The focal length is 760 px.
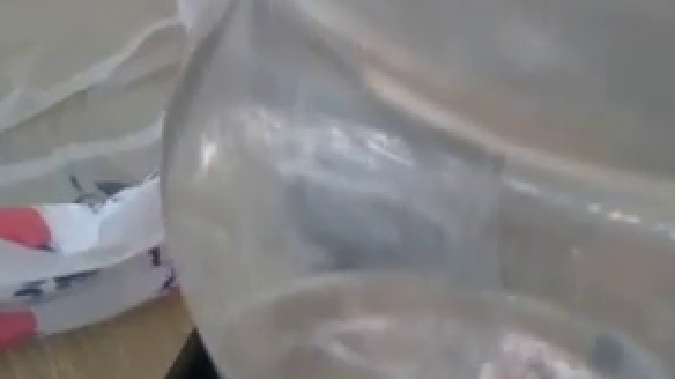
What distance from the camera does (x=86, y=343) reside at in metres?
0.294

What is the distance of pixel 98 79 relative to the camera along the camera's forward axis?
37.9 cm

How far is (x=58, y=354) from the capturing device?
288 millimetres

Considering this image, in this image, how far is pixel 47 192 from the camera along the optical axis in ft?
1.084

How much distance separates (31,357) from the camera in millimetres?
284

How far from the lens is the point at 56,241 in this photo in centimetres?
23.4

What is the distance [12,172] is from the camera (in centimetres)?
33.2

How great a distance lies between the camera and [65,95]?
0.367 meters
